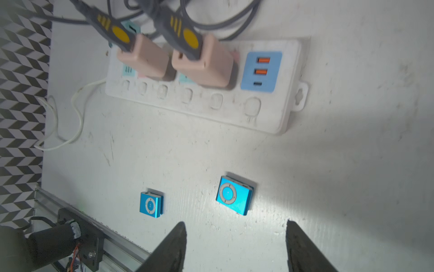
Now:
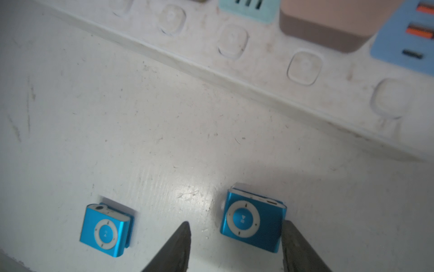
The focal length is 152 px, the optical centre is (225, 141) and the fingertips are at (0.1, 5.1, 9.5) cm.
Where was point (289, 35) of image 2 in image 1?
[207, 87]
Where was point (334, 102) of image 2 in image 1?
[229, 114]
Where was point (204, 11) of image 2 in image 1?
[174, 84]
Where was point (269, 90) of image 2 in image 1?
[203, 115]
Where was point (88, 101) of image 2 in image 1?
[136, 137]
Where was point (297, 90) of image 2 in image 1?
[214, 112]
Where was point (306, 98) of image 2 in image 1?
[218, 115]
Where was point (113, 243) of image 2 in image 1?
[154, 210]
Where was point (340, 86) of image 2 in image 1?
[230, 106]
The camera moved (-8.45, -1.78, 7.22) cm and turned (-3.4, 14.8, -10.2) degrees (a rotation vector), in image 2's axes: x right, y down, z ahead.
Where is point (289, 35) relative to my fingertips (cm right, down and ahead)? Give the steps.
In image 1: (207, 87)
Lens distortion: small
Without the rotation = (207, 87) rotated by (3.4, -14.8, 10.2) degrees = (176, 67)
Shift in x = 176 - 289 = -113 px
Pixels from centre = 176 - 225 = -49 px
Depth = (focal length * move right - pixels from centre * move ahead) / shift = (152 * (-8.45) - (-49) * 7.22) / (-113) = (-1284.4 - (-353.78)) / (-113) = -930.62 / (-113) = 8.2 cm
Right of the camera ≈ 3.4 cm
Down from the camera ≈ -5.3 cm
Offset = (right, down, depth) - fingertips = (3.4, -5.3, 8.2) - (0.1, 5.1, 9.5) = (3.3, -10.4, -1.3) cm
If I closed now, would that point be between the fingertips? no
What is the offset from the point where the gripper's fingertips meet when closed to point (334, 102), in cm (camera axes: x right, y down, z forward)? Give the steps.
In image 1: (229, 114)
Lens distortion: small
Without the rotation = (229, 114) rotated by (3.4, -14.8, 10.2) degrees = (195, 101)
Shift in x = 195 - 334 = -139 px
Pixels from centre = 195 - 225 = -30 px
Depth = (focal length * move right - pixels from centre * move ahead) / shift = (152 * (-8.45) - (-30) * 7.22) / (-139) = (-1284.4 - (-216.6)) / (-139) = -1067.8 / (-139) = 7.7 cm
Right of the camera ≈ 5.4 cm
Down from the camera ≈ -1.8 cm
Offset = (right, down, depth) - fingertips = (5.4, -1.8, 7.7) - (0.1, 5.1, 9.5) = (5.3, -6.9, -1.8) cm
If I closed now, would that point be between the fingertips? no
